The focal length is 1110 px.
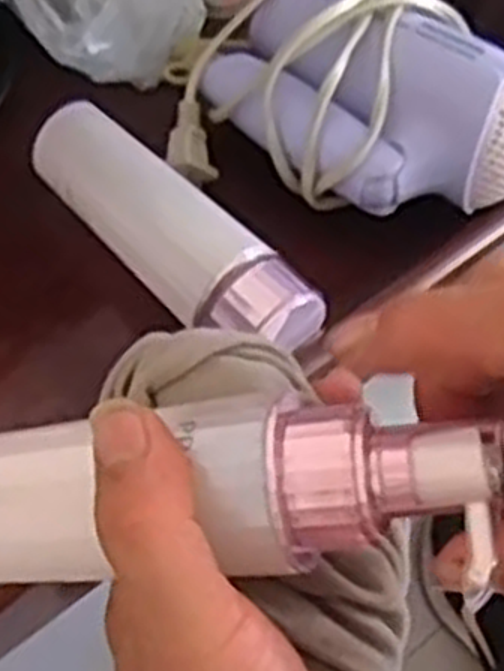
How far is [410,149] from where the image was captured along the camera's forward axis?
52.7 cm

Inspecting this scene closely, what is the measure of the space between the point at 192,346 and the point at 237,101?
0.906 feet

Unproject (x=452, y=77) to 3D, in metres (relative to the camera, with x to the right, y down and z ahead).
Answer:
(0.091, -0.117, 0.528)

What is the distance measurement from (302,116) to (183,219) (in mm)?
85

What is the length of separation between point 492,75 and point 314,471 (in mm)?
304

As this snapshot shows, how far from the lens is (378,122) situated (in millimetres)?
534

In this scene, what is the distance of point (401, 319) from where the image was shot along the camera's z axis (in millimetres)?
261

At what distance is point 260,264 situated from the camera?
19.25 inches

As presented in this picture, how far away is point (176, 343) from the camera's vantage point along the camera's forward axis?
32.1cm

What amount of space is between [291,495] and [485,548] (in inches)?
1.88

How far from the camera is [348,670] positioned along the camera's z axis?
313mm

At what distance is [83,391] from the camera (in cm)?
49.7

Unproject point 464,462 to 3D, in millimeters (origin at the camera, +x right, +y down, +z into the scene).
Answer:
(51, 31, 269)

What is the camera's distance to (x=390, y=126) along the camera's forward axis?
0.533 meters

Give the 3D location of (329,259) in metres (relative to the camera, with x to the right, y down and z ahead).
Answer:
(0.041, -0.040, 0.614)

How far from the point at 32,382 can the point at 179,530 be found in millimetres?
251

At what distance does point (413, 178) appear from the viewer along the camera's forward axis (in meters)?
0.531

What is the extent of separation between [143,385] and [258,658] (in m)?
0.094
